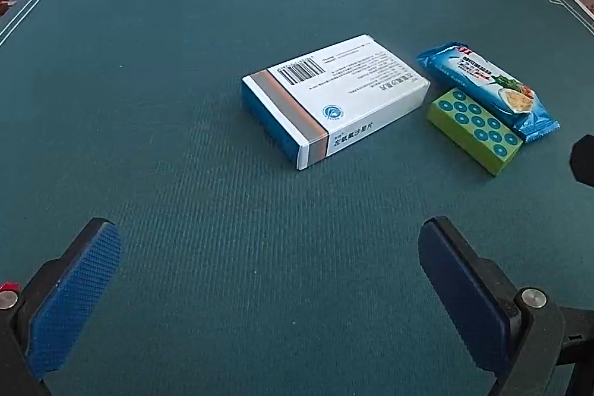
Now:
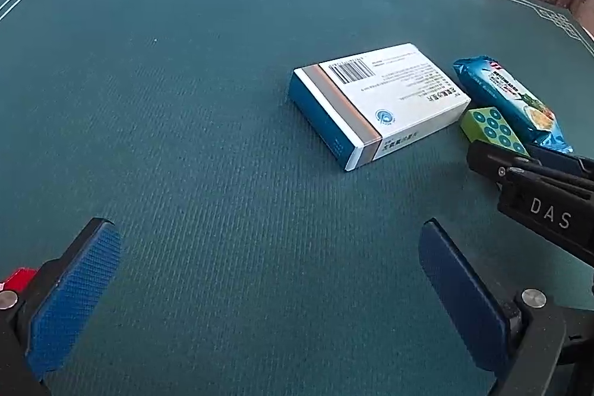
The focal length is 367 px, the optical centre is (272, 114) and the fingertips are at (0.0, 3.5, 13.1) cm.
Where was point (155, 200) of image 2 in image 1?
[127, 214]
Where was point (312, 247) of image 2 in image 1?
[265, 246]
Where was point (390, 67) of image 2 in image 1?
[341, 61]
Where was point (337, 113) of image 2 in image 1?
[283, 115]
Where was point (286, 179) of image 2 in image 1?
[240, 183]
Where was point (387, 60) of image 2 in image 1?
[339, 55]
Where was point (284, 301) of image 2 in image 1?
[239, 299]
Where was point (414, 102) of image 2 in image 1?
[366, 93]
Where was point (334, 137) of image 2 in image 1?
[282, 138]
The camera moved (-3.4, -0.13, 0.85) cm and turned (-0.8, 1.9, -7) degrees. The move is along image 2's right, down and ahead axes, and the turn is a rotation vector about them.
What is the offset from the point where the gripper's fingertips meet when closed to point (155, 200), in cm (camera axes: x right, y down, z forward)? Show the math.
Match in image 1: (127, 214)
Lens distortion: too large to triangulate
Estimated depth ~ 16.4 cm
Right of the camera ~ -5.5 cm
Down from the camera ~ 4.0 cm
Offset = (right, down, depth) - fingertips = (-5.5, 4.0, 16.4) - (0.0, 3.5, 13.1) = (-5.5, 0.5, 3.3) cm
Would the fingertips close on that exact spot? no
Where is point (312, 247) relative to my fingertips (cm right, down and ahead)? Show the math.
Match in image 1: (265, 246)
Lens distortion: small
With the camera's turn undone = (265, 246) rotated by (0.8, -1.9, 7) degrees = (237, 238)
Shift in x = 237 - 312 = -75 px
Pixels from centre = 237 - 272 = -35 px
Depth = (focal length * move right - pixels from centre * move ahead) / shift = (367 * (-3.4) - (-35) * 0.85) / (-75) = (-1247.8 - (-29.75)) / (-75) = -1218.05 / (-75) = 16.2 cm
Right of the camera ~ 1.9 cm
Down from the camera ~ 6.2 cm
Offset = (right, down, depth) - fingertips = (1.9, 6.2, 16.2) - (0.0, 3.5, 13.1) = (1.9, 2.7, 3.1) cm
Would the fingertips close on that exact spot? no
